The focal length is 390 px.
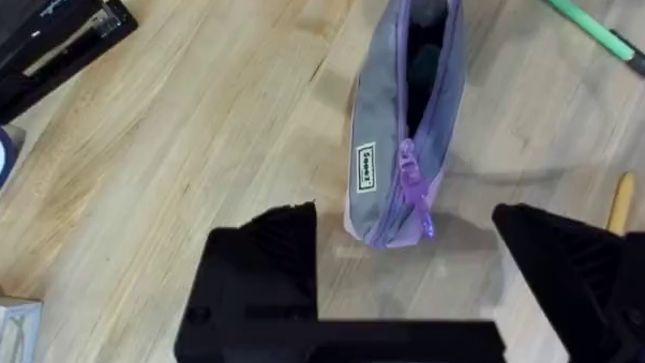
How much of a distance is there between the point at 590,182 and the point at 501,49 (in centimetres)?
14.8

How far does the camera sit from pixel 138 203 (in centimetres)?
38.6

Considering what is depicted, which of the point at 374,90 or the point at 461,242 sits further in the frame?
the point at 461,242

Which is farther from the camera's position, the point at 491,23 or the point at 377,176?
the point at 491,23

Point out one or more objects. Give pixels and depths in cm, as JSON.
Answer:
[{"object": "black stapler", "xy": [53, 46], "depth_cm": 38.8}]

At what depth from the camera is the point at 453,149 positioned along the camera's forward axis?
0.368 m

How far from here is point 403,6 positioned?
30.7 cm

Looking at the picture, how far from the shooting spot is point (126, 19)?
1.363ft

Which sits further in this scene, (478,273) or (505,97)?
(505,97)

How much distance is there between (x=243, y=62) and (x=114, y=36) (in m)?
0.145

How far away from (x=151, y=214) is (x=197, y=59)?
0.168m

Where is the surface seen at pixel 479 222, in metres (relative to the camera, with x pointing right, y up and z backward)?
(0.141, -0.037, -0.354)

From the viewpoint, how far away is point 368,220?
1.011 ft

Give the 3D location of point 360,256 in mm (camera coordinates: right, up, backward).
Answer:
(35, -69, -357)

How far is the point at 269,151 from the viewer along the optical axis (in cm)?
38.4

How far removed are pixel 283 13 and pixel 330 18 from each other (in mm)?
51

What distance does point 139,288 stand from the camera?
36.9cm

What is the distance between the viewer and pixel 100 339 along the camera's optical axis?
0.363 m
